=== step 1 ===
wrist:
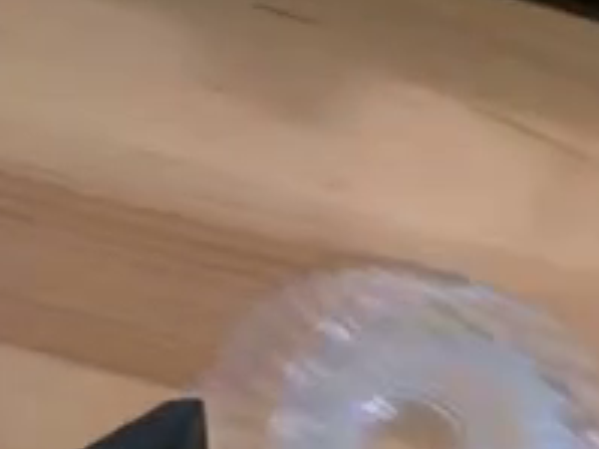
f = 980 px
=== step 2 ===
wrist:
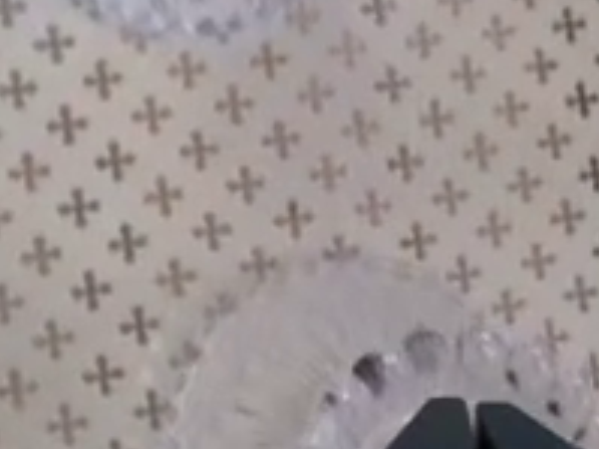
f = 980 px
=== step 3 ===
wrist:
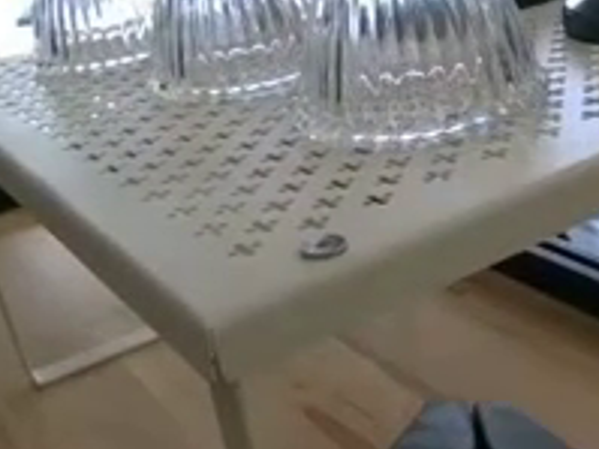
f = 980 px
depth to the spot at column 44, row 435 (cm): 45.3
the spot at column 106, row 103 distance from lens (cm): 33.9
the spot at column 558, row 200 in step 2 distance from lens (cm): 19.3
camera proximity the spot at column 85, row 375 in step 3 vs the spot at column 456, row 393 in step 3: spot at column 456, row 393 in step 3
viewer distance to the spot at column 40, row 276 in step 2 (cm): 18.4
